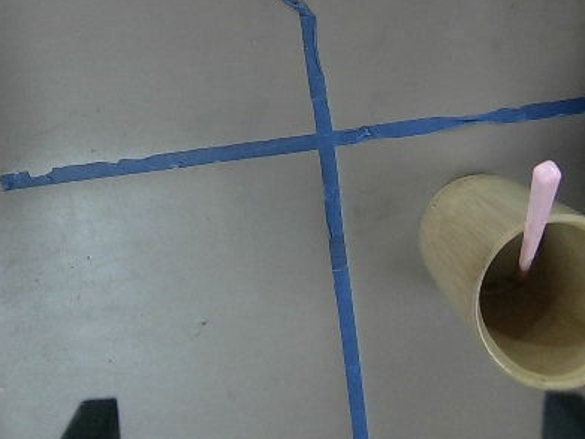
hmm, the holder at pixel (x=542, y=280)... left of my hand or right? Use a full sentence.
Relative to the end effector, the holder at pixel (x=542, y=280) falls on the right.
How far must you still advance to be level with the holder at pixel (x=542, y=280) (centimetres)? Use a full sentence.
Depth-wise, along the approach, the holder at pixel (x=542, y=280) lies in front of the fingers by 25 cm.
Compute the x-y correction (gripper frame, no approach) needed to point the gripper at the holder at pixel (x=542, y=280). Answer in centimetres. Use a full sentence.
The alignment correction needed for the holder at pixel (x=542, y=280) in the gripper's own frame is 15 cm to the right and 4 cm down.
